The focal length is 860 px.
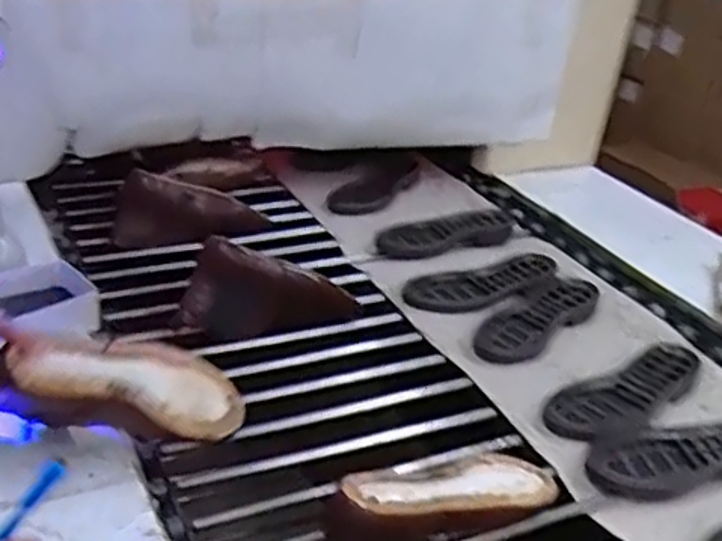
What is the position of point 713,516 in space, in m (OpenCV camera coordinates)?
(0.366, 0.258, 0.940)

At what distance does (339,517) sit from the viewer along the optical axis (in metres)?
0.86

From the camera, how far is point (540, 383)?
1135 mm

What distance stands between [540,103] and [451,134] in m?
0.19

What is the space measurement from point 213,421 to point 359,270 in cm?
59.0

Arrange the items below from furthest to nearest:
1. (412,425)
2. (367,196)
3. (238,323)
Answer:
(367,196) → (238,323) → (412,425)

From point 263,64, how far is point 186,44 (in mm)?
140

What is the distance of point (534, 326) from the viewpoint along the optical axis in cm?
125.8

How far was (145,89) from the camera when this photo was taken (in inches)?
53.19

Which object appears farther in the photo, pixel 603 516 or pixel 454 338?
pixel 454 338

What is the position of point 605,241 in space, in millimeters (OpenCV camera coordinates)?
(411, -48, 1522)

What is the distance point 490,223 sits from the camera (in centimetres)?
154.3

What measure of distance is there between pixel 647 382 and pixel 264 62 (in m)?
0.76

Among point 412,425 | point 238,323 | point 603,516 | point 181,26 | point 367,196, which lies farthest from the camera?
point 367,196

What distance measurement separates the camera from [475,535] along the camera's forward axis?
0.85 m

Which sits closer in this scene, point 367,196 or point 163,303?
point 163,303

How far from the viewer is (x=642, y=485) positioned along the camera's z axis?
3.202ft

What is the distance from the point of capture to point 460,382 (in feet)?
3.71

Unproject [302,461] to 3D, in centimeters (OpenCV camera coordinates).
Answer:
(-6.5, 21.2, 94.0)

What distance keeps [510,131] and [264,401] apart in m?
0.95

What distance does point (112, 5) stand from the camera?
3.988 ft

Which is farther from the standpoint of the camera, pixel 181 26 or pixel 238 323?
pixel 181 26

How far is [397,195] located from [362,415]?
710mm
